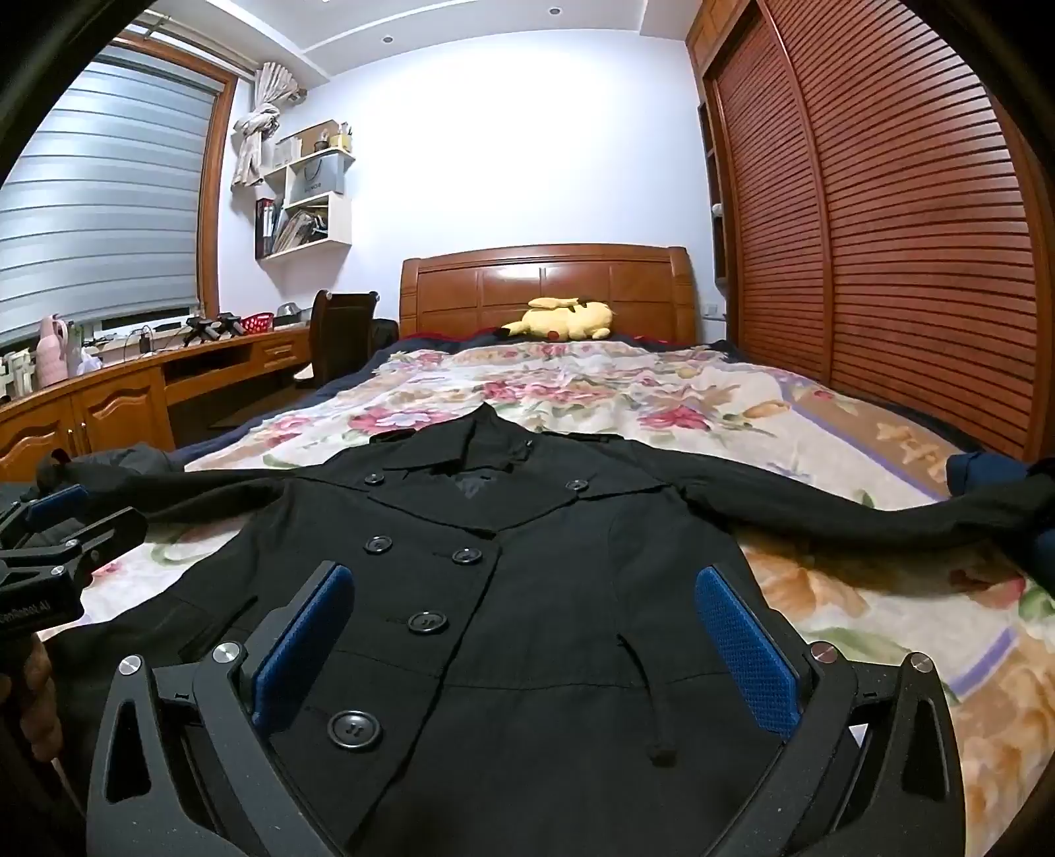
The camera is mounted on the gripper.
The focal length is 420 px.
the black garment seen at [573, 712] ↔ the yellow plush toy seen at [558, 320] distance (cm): 150.8
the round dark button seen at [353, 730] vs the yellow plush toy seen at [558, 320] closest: round dark button
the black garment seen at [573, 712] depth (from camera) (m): 0.152
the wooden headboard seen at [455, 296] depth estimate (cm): 173.2
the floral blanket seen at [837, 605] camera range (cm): 20.3
